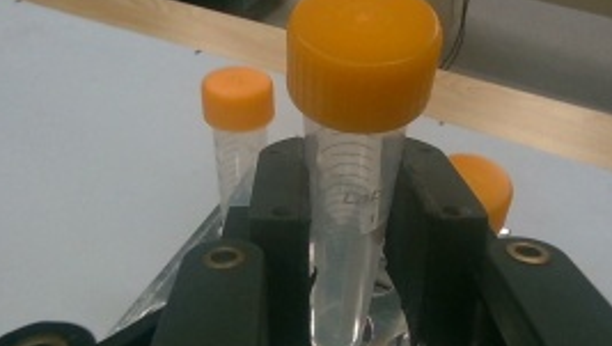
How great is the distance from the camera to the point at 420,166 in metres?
0.088

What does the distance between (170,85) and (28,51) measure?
12.9 centimetres

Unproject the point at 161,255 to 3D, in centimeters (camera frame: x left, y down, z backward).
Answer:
(7.4, 4.3, -25.5)

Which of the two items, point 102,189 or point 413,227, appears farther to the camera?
point 102,189

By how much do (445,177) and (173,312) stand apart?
50 mm

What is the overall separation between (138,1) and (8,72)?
0.179m

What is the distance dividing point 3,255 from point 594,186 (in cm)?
33.9

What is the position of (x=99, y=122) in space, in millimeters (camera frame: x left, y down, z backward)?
(138, -34, -335)

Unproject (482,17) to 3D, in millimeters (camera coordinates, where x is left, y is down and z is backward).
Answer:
(-701, -617, -1978)

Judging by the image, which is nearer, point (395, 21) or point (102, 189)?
point (395, 21)

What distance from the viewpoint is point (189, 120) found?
340mm

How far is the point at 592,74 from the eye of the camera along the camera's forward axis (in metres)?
1.694

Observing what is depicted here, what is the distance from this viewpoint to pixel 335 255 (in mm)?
92

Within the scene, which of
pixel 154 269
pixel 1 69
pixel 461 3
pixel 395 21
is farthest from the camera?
pixel 461 3

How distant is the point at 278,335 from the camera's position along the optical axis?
0.271 ft

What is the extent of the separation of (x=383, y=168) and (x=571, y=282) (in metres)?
0.030

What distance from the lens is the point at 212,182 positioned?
0.970 feet

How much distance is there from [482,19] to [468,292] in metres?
2.098

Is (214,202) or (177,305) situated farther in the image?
(214,202)

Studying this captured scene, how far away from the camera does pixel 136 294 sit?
0.238 m

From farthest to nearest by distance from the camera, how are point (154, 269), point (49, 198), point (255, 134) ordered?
1. point (49, 198)
2. point (154, 269)
3. point (255, 134)

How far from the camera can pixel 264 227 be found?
77 millimetres

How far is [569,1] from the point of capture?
1277 millimetres
